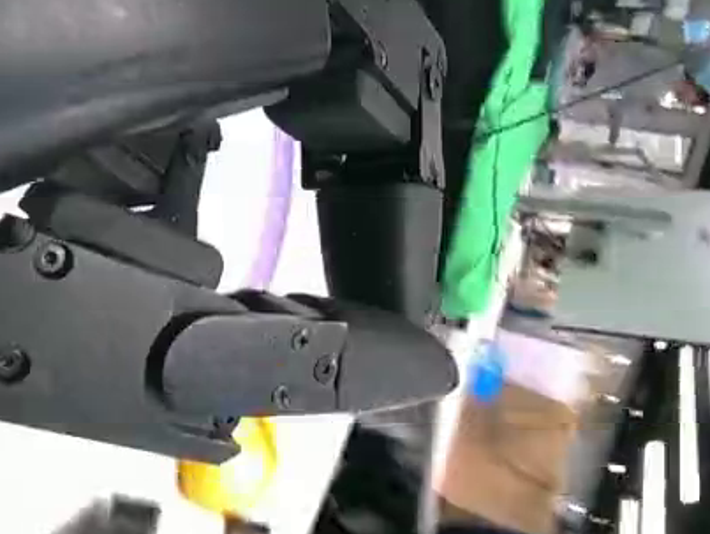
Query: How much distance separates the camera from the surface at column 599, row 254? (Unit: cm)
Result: Approx. 157.5 centimetres
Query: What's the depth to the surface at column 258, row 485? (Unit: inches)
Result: Approx. 16.8 inches
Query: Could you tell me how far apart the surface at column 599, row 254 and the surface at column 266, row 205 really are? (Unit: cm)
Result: Approx. 126.7 centimetres
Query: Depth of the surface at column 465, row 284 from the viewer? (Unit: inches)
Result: Approx. 40.1 inches
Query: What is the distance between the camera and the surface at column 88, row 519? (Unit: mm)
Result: Approx. 353 millimetres
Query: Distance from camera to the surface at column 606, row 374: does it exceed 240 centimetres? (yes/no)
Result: Yes
